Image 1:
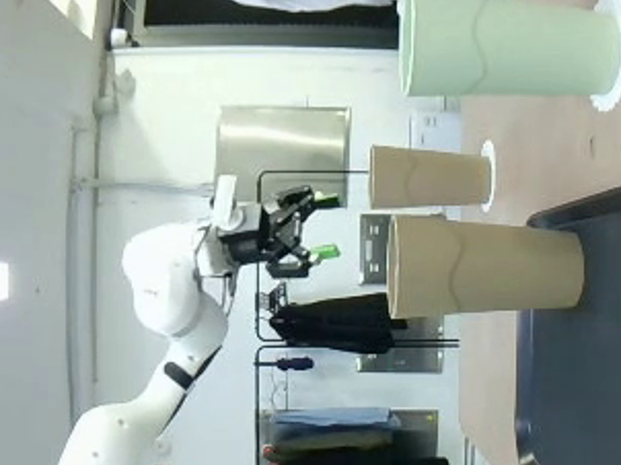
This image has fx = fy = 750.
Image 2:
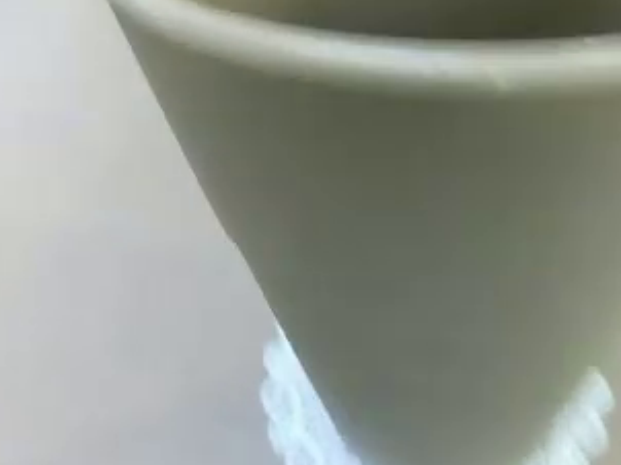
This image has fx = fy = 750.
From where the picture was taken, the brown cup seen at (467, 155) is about 0.062m away.
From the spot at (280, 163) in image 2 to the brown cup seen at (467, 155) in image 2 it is 0.019m.
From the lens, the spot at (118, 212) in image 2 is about 0.256m away.
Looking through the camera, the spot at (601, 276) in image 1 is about 0.535m away.
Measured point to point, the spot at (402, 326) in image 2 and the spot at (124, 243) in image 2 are 0.171m apart.
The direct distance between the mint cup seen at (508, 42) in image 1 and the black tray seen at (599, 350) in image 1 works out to 0.241m.
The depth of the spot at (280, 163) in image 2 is 0.072m.
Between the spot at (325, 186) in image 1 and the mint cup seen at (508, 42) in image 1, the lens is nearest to the mint cup seen at (508, 42) in image 1.
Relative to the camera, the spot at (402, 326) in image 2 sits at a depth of 0.094m.
